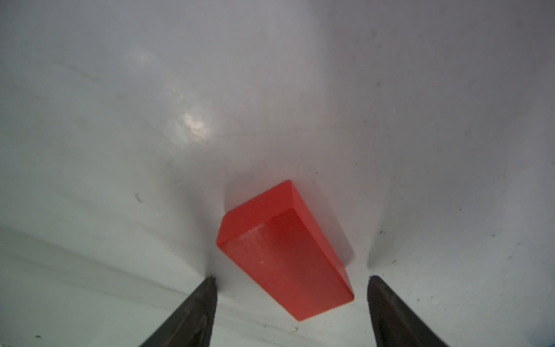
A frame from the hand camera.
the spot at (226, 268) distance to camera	0.092 m
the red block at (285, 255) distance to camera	0.071 m
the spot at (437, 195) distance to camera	0.081 m
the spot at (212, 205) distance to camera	0.073 m
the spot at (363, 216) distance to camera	0.083 m
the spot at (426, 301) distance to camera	0.124 m
